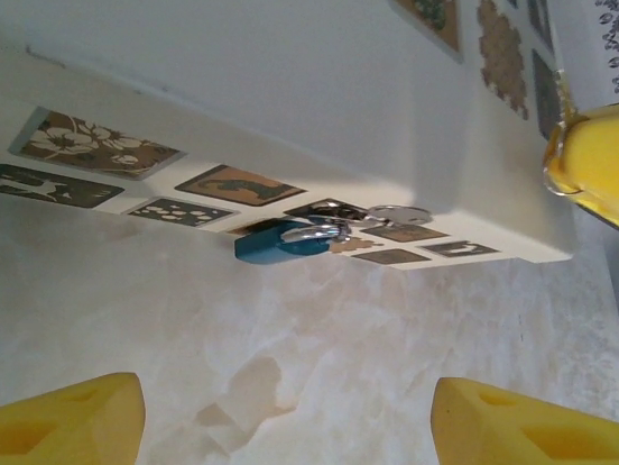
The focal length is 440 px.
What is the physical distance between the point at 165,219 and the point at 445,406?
0.334 ft

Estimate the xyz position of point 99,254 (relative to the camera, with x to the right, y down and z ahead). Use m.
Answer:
(-0.065, 0.007, 0.132)

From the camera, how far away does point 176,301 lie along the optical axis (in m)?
0.15

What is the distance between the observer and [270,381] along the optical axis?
6.76 inches

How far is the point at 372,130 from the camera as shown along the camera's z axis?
0.10 m

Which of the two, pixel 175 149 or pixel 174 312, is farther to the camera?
pixel 174 312

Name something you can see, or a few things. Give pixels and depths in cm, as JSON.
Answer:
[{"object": "smooth white box", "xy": [270, 65], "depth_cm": 7.8}]

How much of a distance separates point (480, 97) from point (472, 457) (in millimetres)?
107

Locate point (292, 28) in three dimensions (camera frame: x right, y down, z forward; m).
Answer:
(-0.003, -0.039, 0.084)

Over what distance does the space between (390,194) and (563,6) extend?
0.70 m

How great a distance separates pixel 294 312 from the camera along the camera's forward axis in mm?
186

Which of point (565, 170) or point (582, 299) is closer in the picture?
point (565, 170)

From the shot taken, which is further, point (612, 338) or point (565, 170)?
point (612, 338)

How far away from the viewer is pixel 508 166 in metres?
0.15

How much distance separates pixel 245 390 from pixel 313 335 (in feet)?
0.14

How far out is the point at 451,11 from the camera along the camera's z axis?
13.5 cm

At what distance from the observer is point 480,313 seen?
1.014ft

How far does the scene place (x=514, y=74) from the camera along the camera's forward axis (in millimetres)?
167
